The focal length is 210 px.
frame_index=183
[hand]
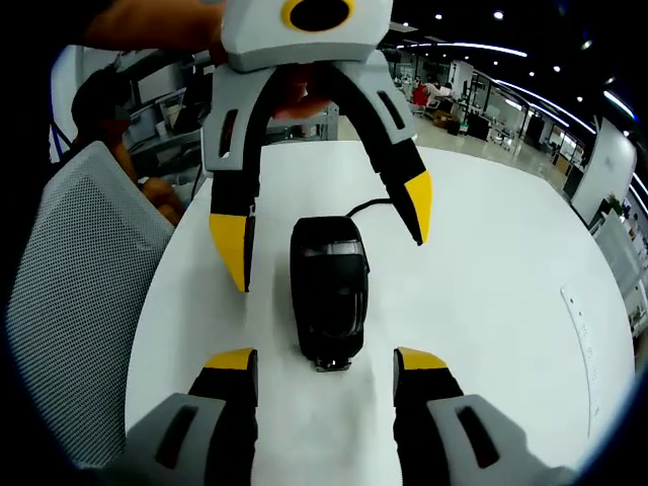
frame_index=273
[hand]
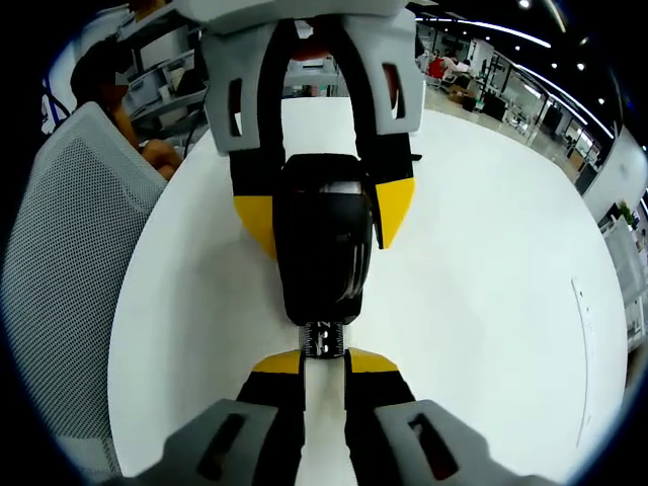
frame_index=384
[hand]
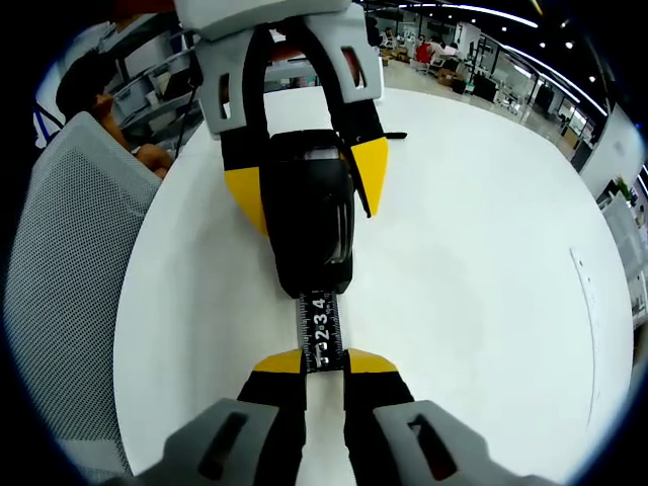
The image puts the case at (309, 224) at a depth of 0.10 metres.
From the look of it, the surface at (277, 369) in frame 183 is 0.14 metres from the camera.
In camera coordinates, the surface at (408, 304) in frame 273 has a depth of 0.15 metres.
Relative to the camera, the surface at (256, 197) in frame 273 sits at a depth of 0.10 metres.
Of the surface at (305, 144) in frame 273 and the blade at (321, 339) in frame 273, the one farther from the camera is the surface at (305, 144) in frame 273.
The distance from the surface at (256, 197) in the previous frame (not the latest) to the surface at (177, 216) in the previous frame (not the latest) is 0.15 metres.
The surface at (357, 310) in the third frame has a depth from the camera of 0.14 metres.
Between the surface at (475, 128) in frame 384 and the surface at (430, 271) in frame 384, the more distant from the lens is the surface at (475, 128) in frame 384.
